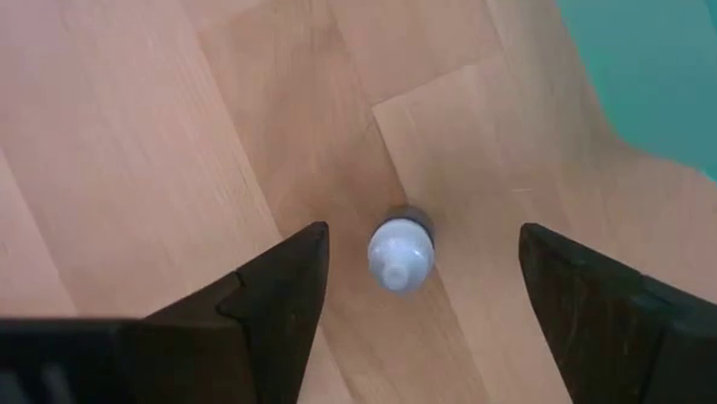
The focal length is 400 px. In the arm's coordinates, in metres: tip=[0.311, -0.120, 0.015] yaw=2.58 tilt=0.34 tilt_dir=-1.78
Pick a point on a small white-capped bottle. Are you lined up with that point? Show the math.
Small white-capped bottle: pixel (402, 252)
Going straight down, the gripper lands at: (423, 252)
Offset right in the image ≈ -0.005 m
Offset up in the image ≈ 0.003 m
Image right, in the arm's axes = (cos(yaw), sin(yaw)) = (cos(2.58), sin(2.58)) = (-0.846, 0.533)
Image up, in the arm's axes = (-sin(yaw), cos(yaw)) = (-0.533, -0.846)
Move = offset right × image right + offset up × image up = -0.005 × (-0.846, 0.533) + 0.003 × (-0.533, -0.846) = (0.003, -0.005) m
Goal = tip + move = (0.311, -0.120) + (0.003, -0.005) = (0.314, -0.125) m
Distance to move = √(0.003² + (-0.005)²) = 0.006 m
Lined up (within 0.02 m)? 0.006 < 0.02, so yes
